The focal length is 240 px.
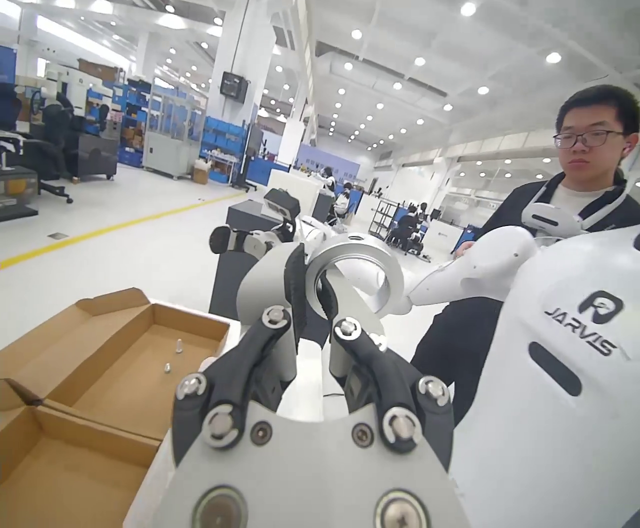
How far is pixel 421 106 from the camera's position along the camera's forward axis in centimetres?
762.8

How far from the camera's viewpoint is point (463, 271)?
48.2cm

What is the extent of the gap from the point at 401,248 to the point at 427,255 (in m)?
0.662

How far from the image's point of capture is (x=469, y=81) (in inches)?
240.13

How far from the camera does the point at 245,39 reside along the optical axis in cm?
543.2

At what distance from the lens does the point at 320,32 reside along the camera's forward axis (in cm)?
627.6

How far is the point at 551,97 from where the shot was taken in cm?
533.3

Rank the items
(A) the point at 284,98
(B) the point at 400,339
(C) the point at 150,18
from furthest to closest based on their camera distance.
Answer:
1. (A) the point at 284,98
2. (C) the point at 150,18
3. (B) the point at 400,339

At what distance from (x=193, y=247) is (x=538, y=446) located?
9.861ft

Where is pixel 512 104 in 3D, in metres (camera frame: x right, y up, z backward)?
(5.649, 4.582, -6.223)

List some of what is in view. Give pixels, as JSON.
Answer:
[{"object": "silver ring", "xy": [350, 246]}]

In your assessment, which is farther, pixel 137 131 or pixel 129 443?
pixel 137 131

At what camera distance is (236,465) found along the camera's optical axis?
5.1cm

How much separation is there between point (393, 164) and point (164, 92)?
659.6cm

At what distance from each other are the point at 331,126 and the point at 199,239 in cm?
704.0

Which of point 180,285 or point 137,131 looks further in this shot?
point 137,131

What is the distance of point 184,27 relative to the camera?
5.858 metres

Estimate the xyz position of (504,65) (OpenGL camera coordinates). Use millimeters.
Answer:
(4560, 4775, -5121)
